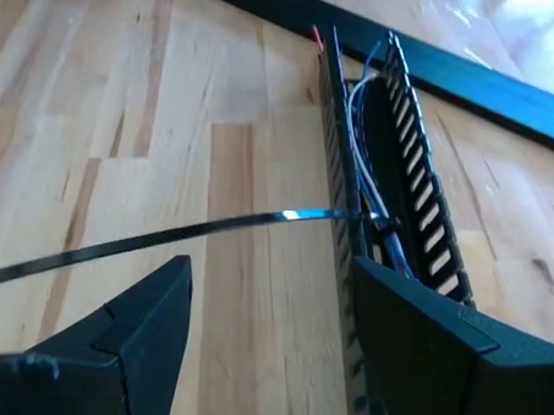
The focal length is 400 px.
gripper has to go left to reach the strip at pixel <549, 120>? no
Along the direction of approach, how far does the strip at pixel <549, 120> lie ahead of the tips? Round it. 21 cm or so.
